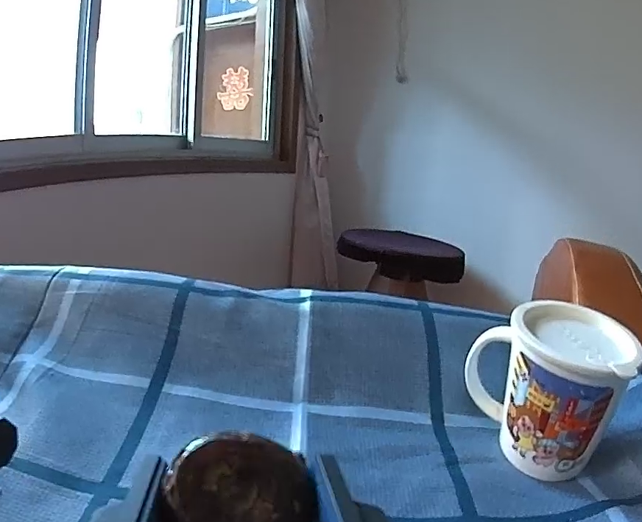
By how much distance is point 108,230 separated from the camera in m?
1.444

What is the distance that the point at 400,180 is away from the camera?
2517mm

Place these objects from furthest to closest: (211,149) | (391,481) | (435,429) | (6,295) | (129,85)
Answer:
(211,149) → (129,85) → (6,295) → (435,429) → (391,481)

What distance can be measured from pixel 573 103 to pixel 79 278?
2392 millimetres

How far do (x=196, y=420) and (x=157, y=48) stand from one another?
1769 mm

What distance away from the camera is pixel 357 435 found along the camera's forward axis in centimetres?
28.1

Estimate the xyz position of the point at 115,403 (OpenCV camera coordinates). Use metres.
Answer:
(-0.140, 0.095, 0.273)

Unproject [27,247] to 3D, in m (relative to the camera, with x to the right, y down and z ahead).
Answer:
(-0.876, -0.077, 1.164)

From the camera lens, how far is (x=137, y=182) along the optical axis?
5.013ft

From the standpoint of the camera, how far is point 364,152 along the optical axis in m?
2.581

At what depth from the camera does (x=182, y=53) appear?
1.739m

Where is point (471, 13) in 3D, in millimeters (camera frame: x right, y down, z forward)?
(875, -1386, 2127)

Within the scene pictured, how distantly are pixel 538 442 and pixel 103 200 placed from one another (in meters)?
1.486

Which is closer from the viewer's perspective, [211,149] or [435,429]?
[435,429]

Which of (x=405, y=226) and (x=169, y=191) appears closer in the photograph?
(x=169, y=191)

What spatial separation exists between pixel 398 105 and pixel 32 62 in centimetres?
186.0

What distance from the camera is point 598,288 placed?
3.465 ft

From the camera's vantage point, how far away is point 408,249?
6.770 ft

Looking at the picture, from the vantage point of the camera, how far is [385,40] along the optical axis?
2.389 m

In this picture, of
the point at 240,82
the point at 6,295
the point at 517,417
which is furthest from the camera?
the point at 240,82

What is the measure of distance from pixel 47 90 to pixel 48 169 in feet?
1.013

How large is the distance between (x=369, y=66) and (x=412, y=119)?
0.405m

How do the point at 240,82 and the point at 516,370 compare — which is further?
the point at 240,82
